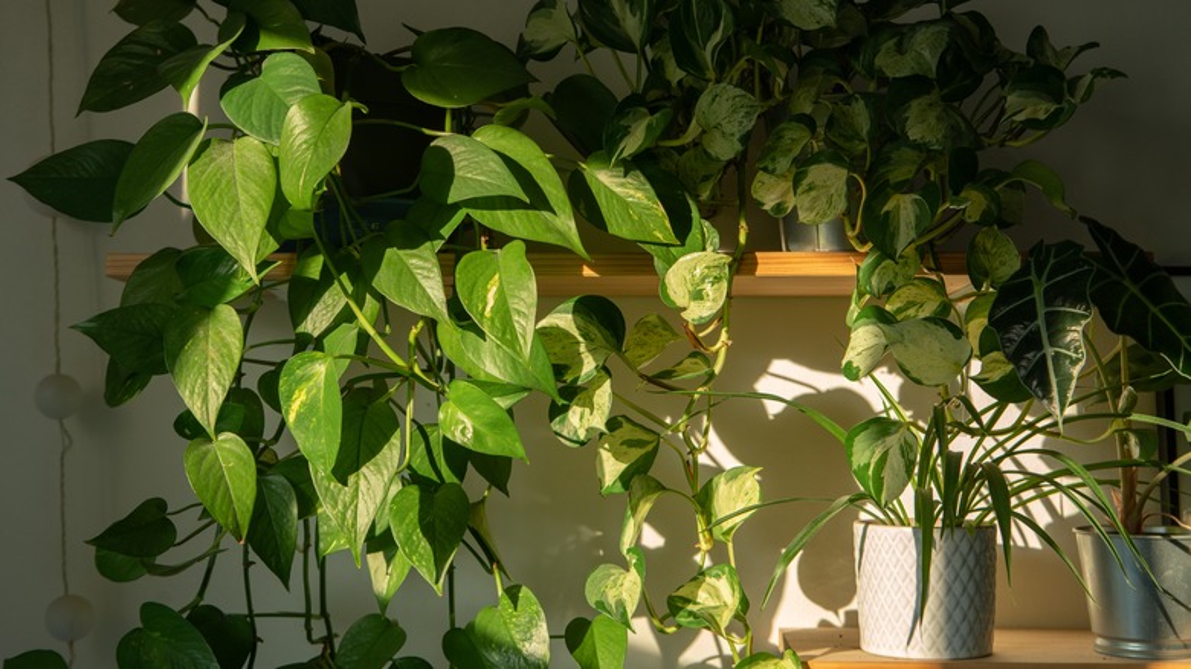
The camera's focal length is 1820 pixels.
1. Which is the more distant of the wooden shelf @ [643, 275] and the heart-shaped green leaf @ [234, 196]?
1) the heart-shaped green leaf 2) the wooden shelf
2
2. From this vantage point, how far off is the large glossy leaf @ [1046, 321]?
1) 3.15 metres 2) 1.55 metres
2
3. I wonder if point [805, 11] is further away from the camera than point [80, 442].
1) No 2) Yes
1
